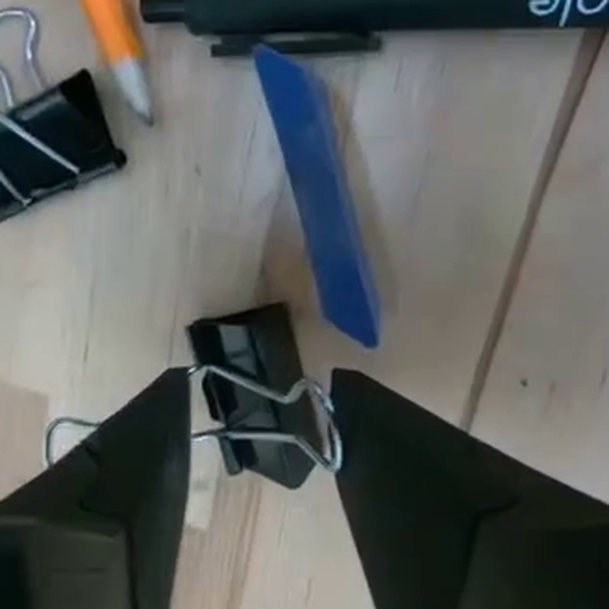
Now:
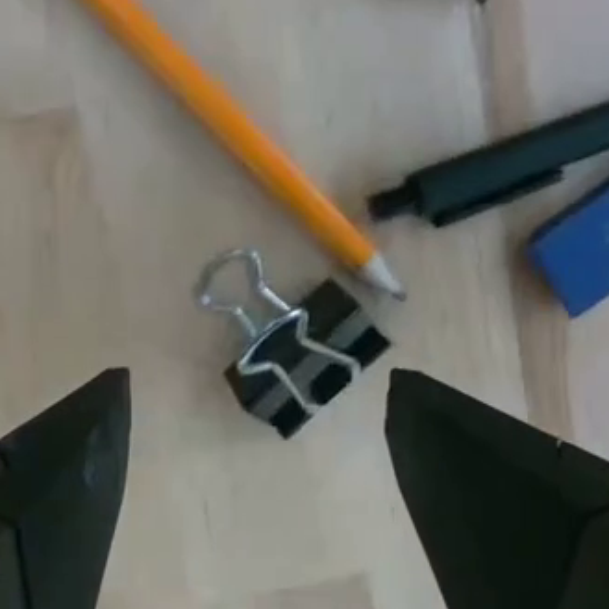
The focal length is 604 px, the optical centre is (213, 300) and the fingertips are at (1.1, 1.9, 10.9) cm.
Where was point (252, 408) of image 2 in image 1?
out of view
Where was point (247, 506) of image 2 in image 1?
out of view
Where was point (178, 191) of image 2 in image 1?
out of view
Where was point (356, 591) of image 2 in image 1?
[36, 409]
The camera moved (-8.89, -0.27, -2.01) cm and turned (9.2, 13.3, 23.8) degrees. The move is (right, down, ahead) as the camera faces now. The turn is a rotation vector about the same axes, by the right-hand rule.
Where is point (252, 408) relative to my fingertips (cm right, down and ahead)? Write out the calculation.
In image 1: out of view, so can't triangulate
Depth by eye ≈ 13.1 cm
Right of the camera = (x - centre x) * depth / focal length = (252 - 213) * 13.1 / 604 = 0.8 cm
Down from the camera = (y - centre y) * depth / focal length = (408 - 300) * 13.1 / 604 = 2.3 cm
Offset = (right, down, depth) - fingertips = (0.8, 2.3, 13.1) - (1.1, 1.9, 10.9) = (-0.3, 0.4, 2.2) cm
Between the fingers? no
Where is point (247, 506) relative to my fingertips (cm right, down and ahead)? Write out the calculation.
In image 1: out of view, so can't triangulate
Depth by eye ≈ 14.1 cm
Right of the camera = (x - centre x) * depth / focal length = (247 - 213) * 14.1 / 604 = 0.8 cm
Down from the camera = (y - centre y) * depth / focal length = (506 - 300) * 14.1 / 604 = 4.8 cm
Offset = (right, down, depth) - fingertips = (0.8, 4.8, 14.1) - (1.1, 1.9, 10.9) = (-0.3, 2.9, 3.2) cm
Between the fingers? no
